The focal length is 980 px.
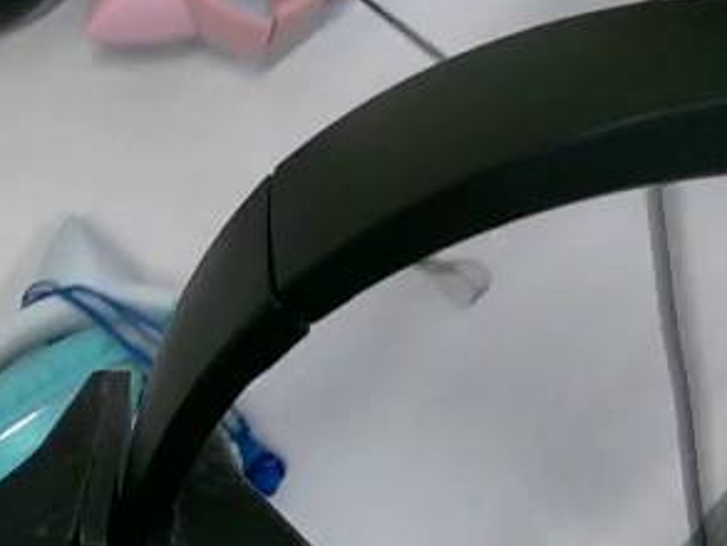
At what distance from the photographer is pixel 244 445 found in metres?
0.41

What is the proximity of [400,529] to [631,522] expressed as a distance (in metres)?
0.11

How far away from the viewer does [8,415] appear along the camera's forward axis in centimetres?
33.0

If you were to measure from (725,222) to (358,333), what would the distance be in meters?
0.20

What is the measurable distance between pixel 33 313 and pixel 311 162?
0.30m

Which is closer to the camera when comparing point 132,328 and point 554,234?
point 132,328

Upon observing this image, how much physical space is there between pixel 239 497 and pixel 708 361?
1.454 feet

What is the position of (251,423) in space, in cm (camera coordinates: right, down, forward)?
(-5.0, 6.7, 43.1)

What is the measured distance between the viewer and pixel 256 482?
1.340 feet

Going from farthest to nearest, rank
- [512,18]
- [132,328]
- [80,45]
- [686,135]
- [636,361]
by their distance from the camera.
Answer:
1. [512,18]
2. [636,361]
3. [80,45]
4. [132,328]
5. [686,135]

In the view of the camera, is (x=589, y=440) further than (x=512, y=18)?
No

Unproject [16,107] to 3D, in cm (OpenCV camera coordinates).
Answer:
(-16.2, -7.8, 44.0)

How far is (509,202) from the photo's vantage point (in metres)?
0.08

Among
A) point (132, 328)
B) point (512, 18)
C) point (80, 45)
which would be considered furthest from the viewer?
point (512, 18)

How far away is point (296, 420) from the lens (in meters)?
0.44

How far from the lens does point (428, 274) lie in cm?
47.4

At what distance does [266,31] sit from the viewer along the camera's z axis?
0.42 meters

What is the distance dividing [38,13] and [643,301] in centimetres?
32.5

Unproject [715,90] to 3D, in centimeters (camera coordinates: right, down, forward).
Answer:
(2.5, -1.3, 7.6)

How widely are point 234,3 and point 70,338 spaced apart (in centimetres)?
18.9

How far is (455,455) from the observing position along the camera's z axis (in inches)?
17.86

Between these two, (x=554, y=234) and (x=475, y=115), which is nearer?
(x=475, y=115)

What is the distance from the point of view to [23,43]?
450 millimetres
